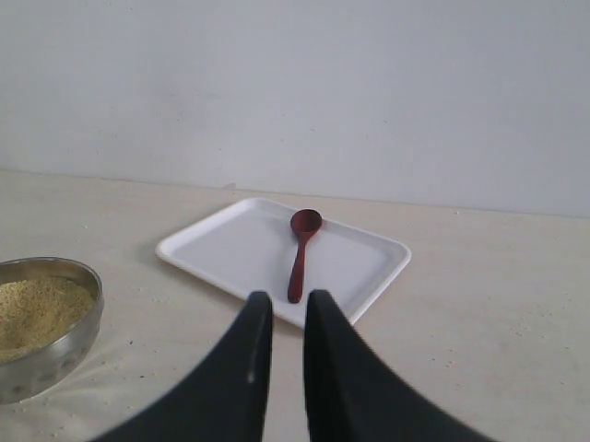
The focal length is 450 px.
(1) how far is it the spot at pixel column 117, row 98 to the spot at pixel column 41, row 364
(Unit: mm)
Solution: 466 millimeters
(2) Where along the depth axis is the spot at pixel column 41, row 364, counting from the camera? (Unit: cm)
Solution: 32.3 centimeters
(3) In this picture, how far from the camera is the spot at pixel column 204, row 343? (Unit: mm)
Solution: 416 millimeters
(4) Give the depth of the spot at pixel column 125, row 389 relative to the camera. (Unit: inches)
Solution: 14.5 inches
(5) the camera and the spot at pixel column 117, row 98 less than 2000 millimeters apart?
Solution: yes
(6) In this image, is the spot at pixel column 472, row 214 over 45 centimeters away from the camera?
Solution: yes
